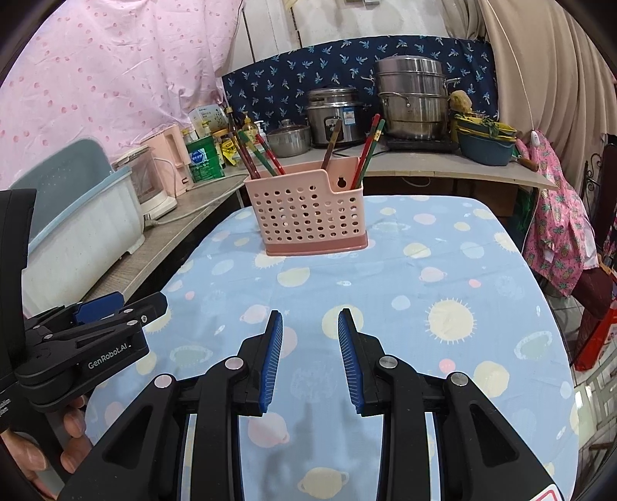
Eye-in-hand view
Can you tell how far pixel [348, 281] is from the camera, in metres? 0.342 metres.
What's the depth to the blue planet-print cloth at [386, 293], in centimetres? 31.0 centimetres.
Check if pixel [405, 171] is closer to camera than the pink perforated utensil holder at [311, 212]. No.
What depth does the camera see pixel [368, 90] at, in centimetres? 92.2 centimetres.
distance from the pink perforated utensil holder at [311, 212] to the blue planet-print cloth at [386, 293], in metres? 0.168 metres.
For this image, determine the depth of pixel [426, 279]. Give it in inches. 12.3 inches.
